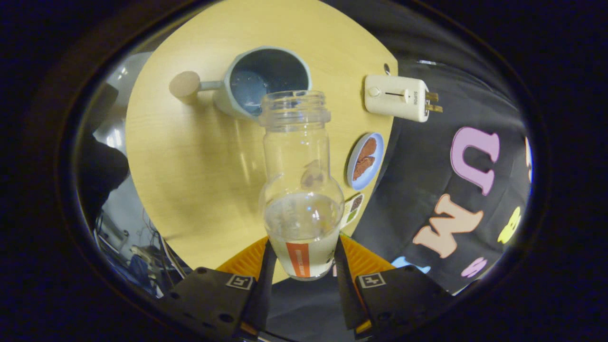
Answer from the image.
How much distance separates the camera from the surface at (408, 225)?
0.668 meters
From the camera, how far is the surface at (388, 88)?
0.281 meters
Which is closer: the surface at (241, 102), the surface at (413, 172)?
the surface at (241, 102)
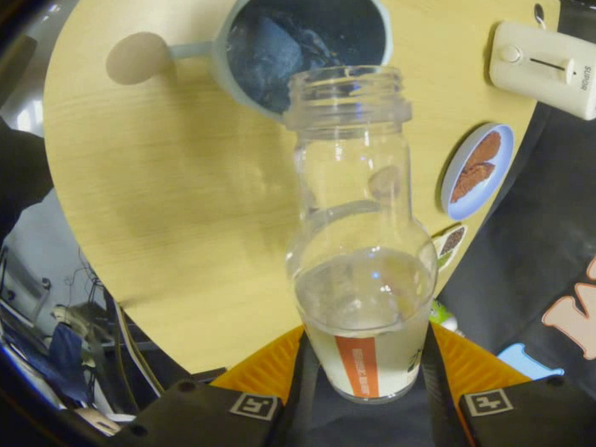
How much distance separates the camera from the surface at (382, 83)?
0.069 meters
From the camera, how far is the surface at (552, 160)?
0.493 meters
Which is closer: the surface at (175, 168), the surface at (506, 230)?
the surface at (175, 168)
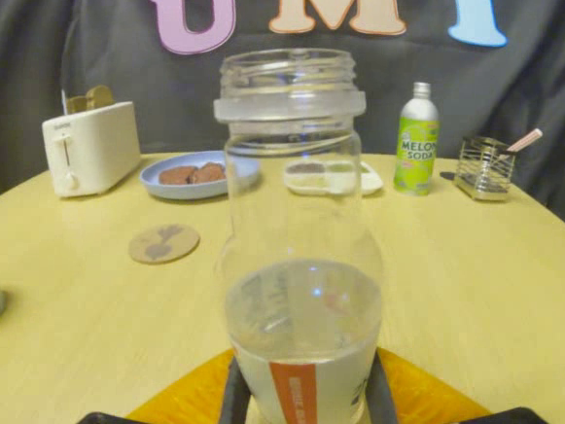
How much distance separates the camera from the surface at (126, 399)?
0.163 meters
From the camera, how far is the surface at (532, 119)?
0.593 meters
Which is closer: the surface at (512, 50), the surface at (256, 133)?
the surface at (256, 133)
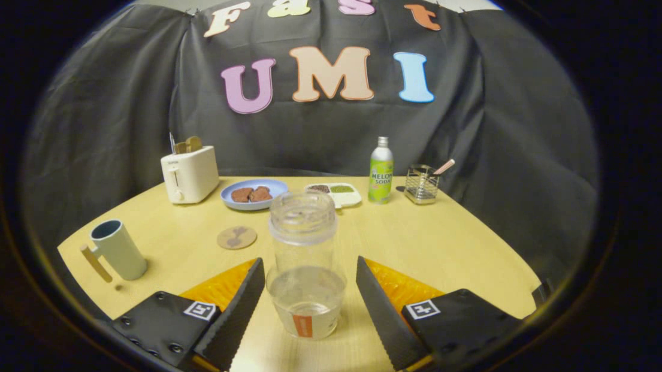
How much distance separates the camera from the surface at (203, 288)?
0.081 meters
From the camera, how far is the surface at (387, 242)?
0.356 meters
Which is closer: the surface at (272, 180), the surface at (454, 278)?
the surface at (454, 278)
